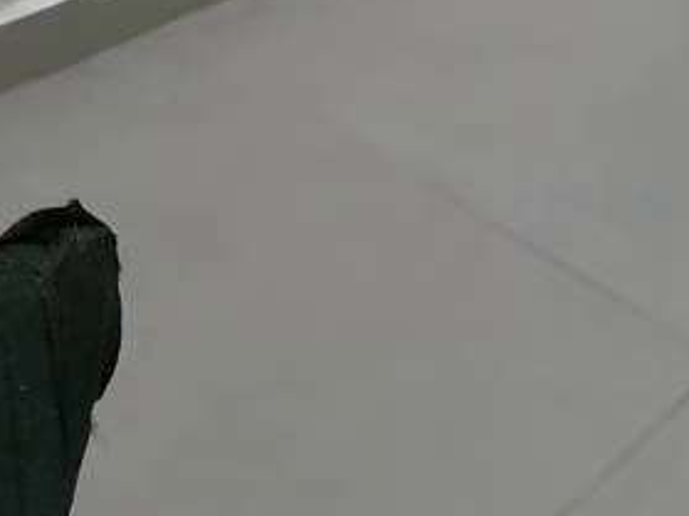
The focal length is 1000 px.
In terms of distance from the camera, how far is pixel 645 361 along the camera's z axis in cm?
69.6

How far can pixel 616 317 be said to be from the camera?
28.67 inches

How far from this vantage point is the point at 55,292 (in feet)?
0.289

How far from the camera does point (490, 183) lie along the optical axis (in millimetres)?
839

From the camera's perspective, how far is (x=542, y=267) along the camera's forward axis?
769 mm

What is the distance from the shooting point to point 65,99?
0.974 m

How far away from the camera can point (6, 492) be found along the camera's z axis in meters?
0.078

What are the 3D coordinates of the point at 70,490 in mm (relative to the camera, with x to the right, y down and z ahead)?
(-24, 20, 93)

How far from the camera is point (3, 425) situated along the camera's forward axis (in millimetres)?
76

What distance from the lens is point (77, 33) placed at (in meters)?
1.012
